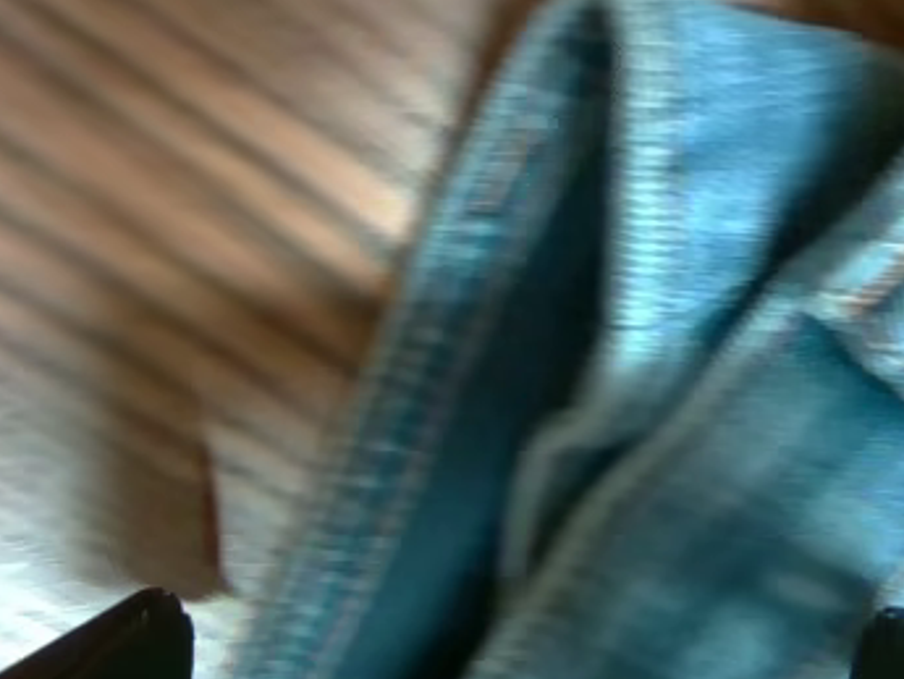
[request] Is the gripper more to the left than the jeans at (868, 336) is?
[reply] Yes
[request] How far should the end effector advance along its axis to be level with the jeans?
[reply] Approximately 1.7 cm
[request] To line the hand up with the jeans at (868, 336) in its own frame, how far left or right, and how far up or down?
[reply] Right: 4.0 cm, up: 3.0 cm
